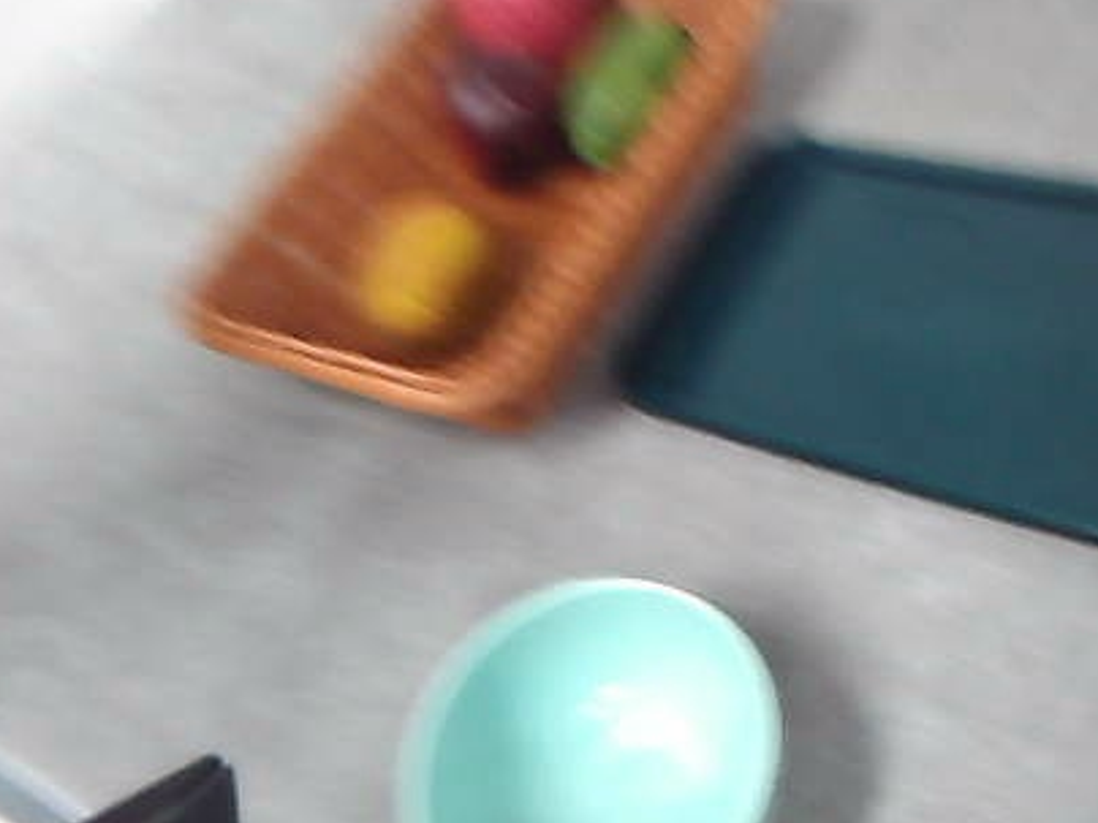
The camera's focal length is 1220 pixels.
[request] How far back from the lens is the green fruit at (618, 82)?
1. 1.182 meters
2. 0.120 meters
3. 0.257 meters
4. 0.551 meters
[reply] 4
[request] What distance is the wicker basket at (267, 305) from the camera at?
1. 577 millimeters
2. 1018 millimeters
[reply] 1
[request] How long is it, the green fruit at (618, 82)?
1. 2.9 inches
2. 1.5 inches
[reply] 1
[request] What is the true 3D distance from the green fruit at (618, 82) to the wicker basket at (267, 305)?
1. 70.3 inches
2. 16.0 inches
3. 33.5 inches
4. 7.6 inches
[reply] 4
